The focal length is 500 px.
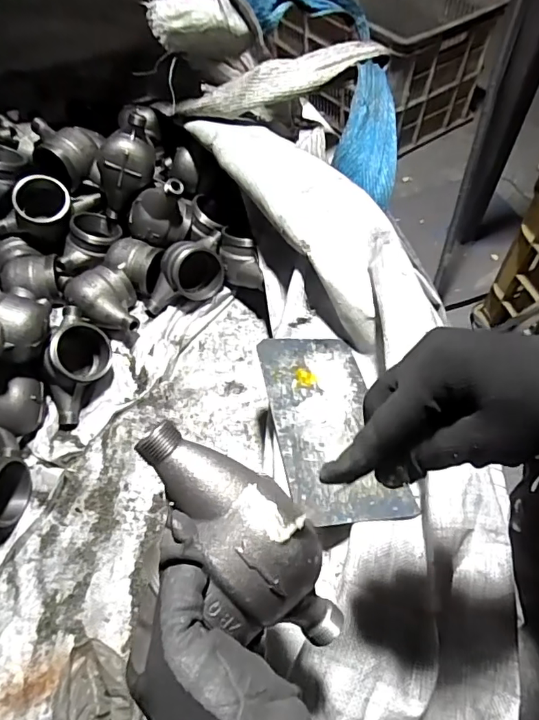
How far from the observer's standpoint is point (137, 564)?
57.7cm

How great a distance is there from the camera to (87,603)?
554 mm

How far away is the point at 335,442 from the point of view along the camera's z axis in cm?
50.9

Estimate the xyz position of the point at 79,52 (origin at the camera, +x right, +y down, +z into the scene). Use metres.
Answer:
(-0.353, -0.569, 0.930)

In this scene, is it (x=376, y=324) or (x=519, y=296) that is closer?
(x=376, y=324)

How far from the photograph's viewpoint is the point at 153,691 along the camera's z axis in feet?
0.708

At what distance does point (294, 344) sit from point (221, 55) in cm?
45.7

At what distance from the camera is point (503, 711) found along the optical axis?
383 millimetres

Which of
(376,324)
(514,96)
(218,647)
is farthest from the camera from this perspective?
(514,96)

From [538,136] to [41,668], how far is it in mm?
1457

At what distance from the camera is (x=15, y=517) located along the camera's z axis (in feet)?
1.928

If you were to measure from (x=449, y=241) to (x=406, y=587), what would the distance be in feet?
1.856

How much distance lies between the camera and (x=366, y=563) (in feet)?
1.384

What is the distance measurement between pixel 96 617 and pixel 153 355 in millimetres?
344

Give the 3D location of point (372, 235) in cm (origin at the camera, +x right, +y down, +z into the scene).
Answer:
(12.5, -15.1, 60.8)

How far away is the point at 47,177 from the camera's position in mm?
759

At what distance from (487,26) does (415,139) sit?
249 millimetres

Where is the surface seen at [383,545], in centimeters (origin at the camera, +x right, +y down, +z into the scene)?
(10.0, 16.3, 43.9)

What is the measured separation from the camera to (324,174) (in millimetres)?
649

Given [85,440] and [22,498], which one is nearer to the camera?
[22,498]

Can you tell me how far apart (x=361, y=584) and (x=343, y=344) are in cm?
29.2

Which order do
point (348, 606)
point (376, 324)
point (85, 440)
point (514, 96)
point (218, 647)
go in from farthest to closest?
point (514, 96) → point (85, 440) → point (376, 324) → point (348, 606) → point (218, 647)

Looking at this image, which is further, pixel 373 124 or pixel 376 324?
pixel 373 124
